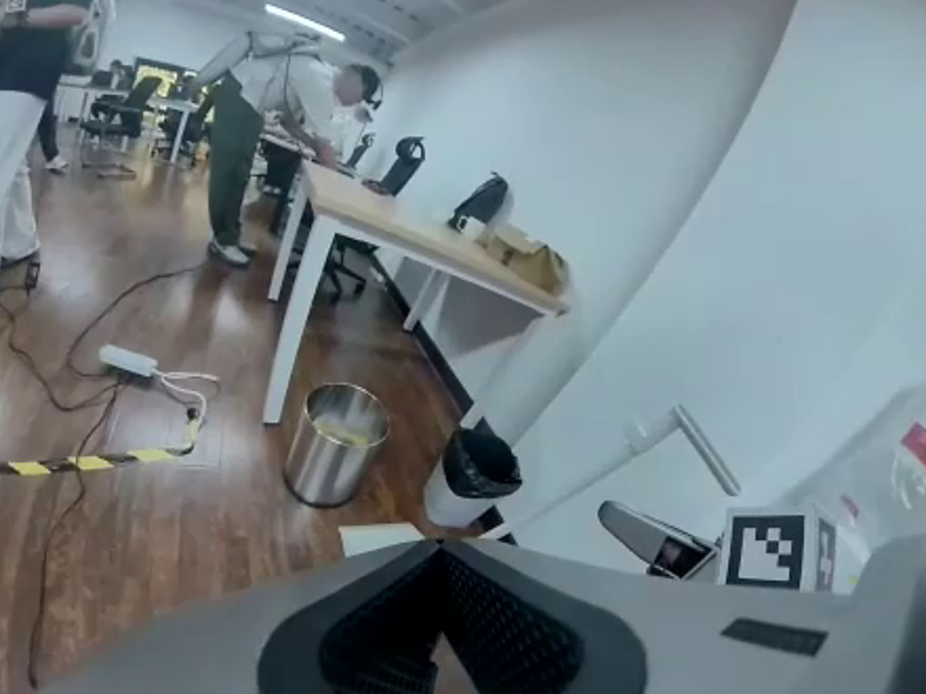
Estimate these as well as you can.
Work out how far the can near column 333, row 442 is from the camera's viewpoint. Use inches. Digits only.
29.1
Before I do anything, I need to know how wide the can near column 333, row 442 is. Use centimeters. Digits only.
21.7
